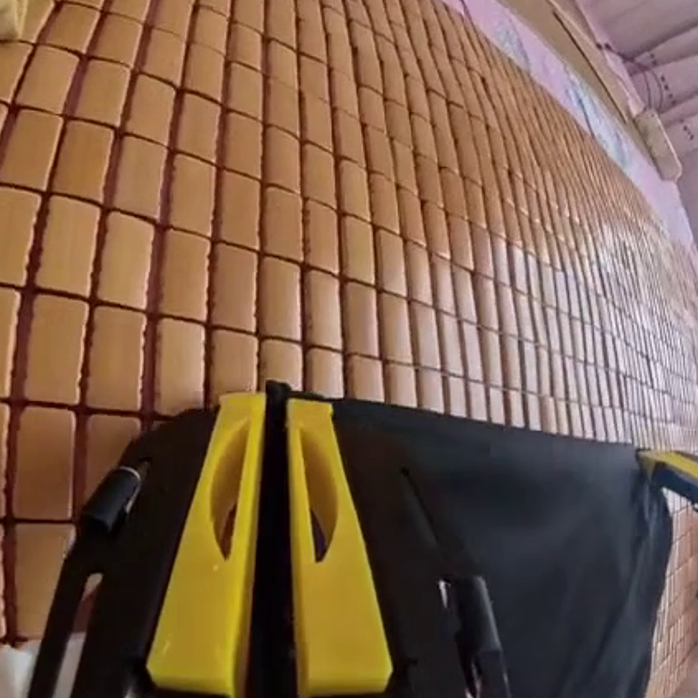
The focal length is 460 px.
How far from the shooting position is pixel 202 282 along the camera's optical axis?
18.5 centimetres

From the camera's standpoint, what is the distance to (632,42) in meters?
1.531

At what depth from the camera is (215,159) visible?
207 mm

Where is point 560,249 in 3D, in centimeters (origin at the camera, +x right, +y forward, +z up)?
(20.5, 42.6, 9.7)

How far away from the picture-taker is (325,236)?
23.7 cm

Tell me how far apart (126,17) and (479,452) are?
1.010 ft

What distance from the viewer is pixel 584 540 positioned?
0.310 meters

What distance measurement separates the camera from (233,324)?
0.191 meters

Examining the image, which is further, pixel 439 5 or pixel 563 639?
pixel 439 5

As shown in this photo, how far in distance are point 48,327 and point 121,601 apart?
11.7cm

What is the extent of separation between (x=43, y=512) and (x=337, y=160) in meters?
0.234

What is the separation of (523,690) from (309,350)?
25.4 cm

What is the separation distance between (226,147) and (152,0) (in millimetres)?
112

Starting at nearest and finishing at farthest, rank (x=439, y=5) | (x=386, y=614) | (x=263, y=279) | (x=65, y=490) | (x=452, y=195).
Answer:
(x=386, y=614)
(x=65, y=490)
(x=263, y=279)
(x=452, y=195)
(x=439, y=5)

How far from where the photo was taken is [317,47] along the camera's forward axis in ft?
0.933

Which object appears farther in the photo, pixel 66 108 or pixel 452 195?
pixel 452 195

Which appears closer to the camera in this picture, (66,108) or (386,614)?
(386,614)

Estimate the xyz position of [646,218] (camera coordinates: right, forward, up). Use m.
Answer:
(0.533, 0.731, 0.239)

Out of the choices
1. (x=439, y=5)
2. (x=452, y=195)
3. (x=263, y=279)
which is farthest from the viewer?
(x=439, y=5)

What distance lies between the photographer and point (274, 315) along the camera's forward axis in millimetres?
205

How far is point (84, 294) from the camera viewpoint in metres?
0.152

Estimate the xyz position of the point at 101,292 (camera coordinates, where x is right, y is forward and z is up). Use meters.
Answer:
(-0.091, 0.156, 0.023)

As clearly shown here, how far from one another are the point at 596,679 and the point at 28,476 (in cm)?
42.1
